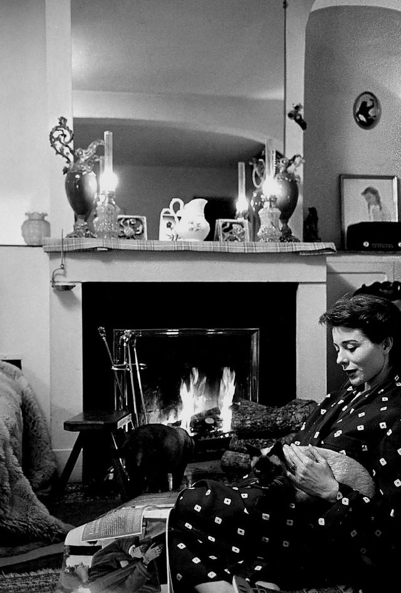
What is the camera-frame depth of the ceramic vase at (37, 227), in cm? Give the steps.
Edges: (35, 211), (35, 246)
Real size parallel to the image plane: about 19.7 cm
Size in the image = 246 - 211 = 35 px
Focal length: about 680 px
Depth = focal length * real size / size in the image = 680 * 19.7 / 35 = 382.7 cm
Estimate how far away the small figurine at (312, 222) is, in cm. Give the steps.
Edges: (309, 207), (312, 242)
Real size parallel to the image plane: about 22.1 cm
Size in the image = sqrt((312 - 309)^2 + (242 - 207)^2) = 35 px
Depth = focal length * real size / size in the image = 680 * 22.1 / 35 = 429.4 cm
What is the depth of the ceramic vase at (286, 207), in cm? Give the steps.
Edges: (287, 173), (287, 241)
Real size parallel to the image plane: about 38.8 cm
Size in the image = 241 - 173 = 68 px
Depth = focal length * real size / size in the image = 680 * 38.8 / 68 = 388.0 cm
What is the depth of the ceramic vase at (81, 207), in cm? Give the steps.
Edges: (79, 169), (79, 237)
Real size parallel to the image plane: about 35.2 cm
Size in the image = 237 - 169 = 68 px
Depth = focal length * real size / size in the image = 680 * 35.2 / 68 = 352.0 cm
